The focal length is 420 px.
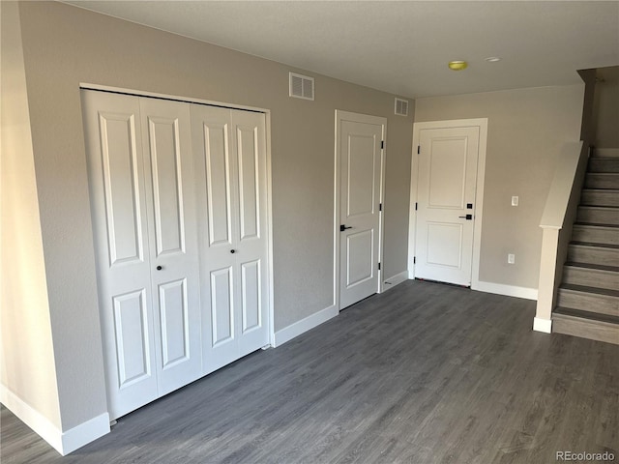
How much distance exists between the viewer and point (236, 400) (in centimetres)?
290

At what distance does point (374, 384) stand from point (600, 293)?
2.50 m

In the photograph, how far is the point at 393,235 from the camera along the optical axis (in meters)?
5.43

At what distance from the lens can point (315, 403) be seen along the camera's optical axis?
287 cm

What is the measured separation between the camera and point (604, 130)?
5.94 metres

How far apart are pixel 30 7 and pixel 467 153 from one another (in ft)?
15.1

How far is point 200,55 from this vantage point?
285 cm

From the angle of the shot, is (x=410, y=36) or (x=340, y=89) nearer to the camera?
(x=410, y=36)

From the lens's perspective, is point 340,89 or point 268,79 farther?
point 340,89

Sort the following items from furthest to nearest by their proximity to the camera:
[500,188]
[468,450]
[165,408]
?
[500,188]
[165,408]
[468,450]

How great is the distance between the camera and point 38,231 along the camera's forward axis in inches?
85.8

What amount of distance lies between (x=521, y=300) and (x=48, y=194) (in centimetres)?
484

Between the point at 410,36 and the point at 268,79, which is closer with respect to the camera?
the point at 410,36

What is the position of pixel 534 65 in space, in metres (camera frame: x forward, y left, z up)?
(3.61, -1.91, 1.42)

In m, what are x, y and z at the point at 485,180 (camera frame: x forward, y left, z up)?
(5.14, -2.13, 0.63)

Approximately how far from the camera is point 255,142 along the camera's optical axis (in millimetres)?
3334

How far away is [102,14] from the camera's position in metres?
2.32

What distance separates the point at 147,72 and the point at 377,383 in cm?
262

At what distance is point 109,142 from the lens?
7.93 feet

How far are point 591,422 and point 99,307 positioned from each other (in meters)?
3.06

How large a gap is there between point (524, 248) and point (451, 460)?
11.0 feet

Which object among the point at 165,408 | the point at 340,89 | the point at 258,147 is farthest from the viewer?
the point at 340,89

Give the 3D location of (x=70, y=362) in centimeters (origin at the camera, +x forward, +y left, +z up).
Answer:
(234, 132, -72)
